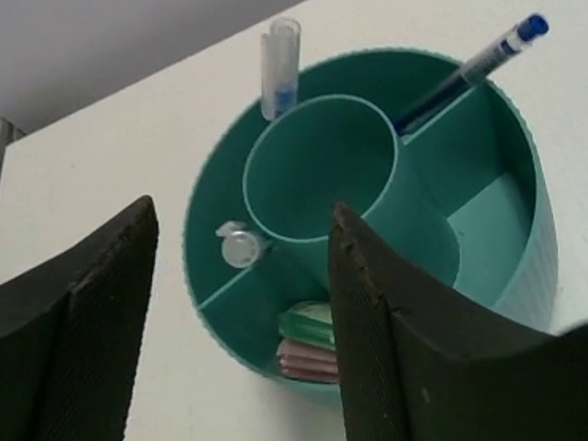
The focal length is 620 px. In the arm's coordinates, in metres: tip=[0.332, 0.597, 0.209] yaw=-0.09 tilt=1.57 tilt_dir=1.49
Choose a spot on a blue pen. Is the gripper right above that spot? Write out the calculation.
Blue pen: pixel (476, 70)
Spot straight below the gripper: (431, 414)
Error right in the image ≈ 0.060 m
Error up in the image ≈ 0.081 m
Image right, in the arm's axes = (cos(yaw), sin(yaw)) = (cos(-0.09), sin(-0.09)) = (0.996, -0.090)
Image up, in the arm's axes = (-sin(yaw), cos(yaw)) = (0.090, 0.996)
Move = error right · image right + error up · image up = 0.060 · (0.996, -0.090) + 0.081 · (0.090, 0.996) = (0.067, 0.075) m
New position = tip + move = (0.332, 0.597) + (0.067, 0.075) = (0.399, 0.672) m
Distance to move = √(0.067² + 0.075²) = 0.101 m
Lined up (within 0.02 m)? 0.101 ≥ 0.02, so no
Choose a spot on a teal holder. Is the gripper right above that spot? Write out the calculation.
Teal holder: pixel (454, 194)
Spot straight below the gripper: (431, 414)
Error right in the image ≈ 0.035 m
Error up in the image ≈ 0.077 m
Image right, in the arm's axes = (cos(yaw), sin(yaw)) = (cos(-0.09), sin(-0.09)) = (0.996, -0.090)
Image up, in the arm's axes = (-sin(yaw), cos(yaw)) = (0.090, 0.996)
Move = error right · image right + error up · image up = 0.035 · (0.996, -0.090) + 0.077 · (0.090, 0.996) = (0.042, 0.074) m
New position = tip + move = (0.332, 0.597) + (0.042, 0.074) = (0.374, 0.671) m
Distance to move = √(0.042² + 0.074²) = 0.085 m
Lined up (within 0.02 m)? 0.085 ≥ 0.02, so no
